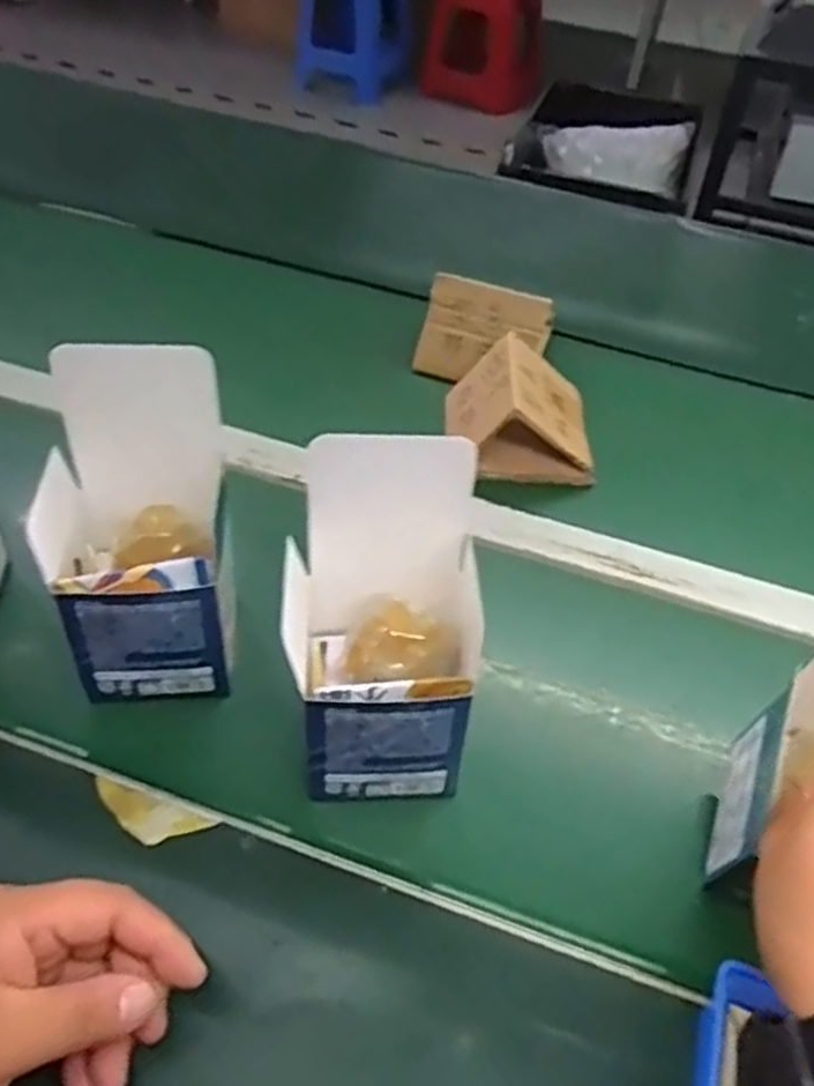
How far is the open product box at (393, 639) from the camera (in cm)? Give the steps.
Edges: (381, 433), (381, 799)
Physical span ≈ 18.3 cm
Span in the image = 799 − 433 = 366 px
Focal length ≈ 880 px
Depth = focal length × physical span / span in the image = 880 × 18.3 / 366 = 44.0 cm
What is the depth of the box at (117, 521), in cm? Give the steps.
Edges: (115, 344), (138, 700)
Physical span ≈ 19.3 cm
Span in the image = √((138 − 115)² + (700 − 344)²) = 357 px
Depth = focal length × physical span / span in the image = 880 × 19.3 / 357 = 47.6 cm
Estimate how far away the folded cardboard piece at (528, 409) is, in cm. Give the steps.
Edges: (514, 332), (514, 482)
Physical span ≈ 11.8 cm
Span in the image = 482 − 332 = 150 px
Depth = focal length × physical span / span in the image = 880 × 11.8 / 150 = 69.2 cm
